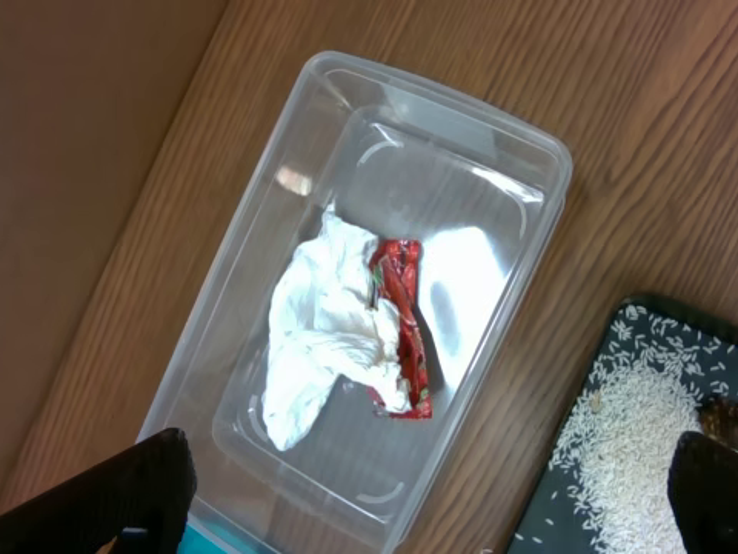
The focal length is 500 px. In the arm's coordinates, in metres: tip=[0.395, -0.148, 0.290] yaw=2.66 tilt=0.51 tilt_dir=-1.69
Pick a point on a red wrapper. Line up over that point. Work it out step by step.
Red wrapper: at (394, 263)
Going straight down, the gripper lands at: (505, 337)
Gap right in the picture ≈ -0.085 m
Gap up in the picture ≈ 0.057 m
Picture right, in the arm's axes = (cos(yaw), sin(yaw)) = (cos(2.66), sin(2.66)) = (-0.886, 0.463)
Picture up, in the arm's axes = (-sin(yaw), cos(yaw)) = (-0.463, -0.886)
Move = gap right × picture right + gap up × picture up = -0.085 × (-0.886, 0.463) + 0.057 × (-0.463, -0.886) = (0.049, -0.090) m
New position = tip + move = (0.395, -0.148) + (0.049, -0.090) = (0.444, -0.238) m
Length of the move = √(0.049² + (-0.090)²) = 0.102 m
Lined up before moving (within 0.02 m)? 0.102 ≥ 0.02, so no
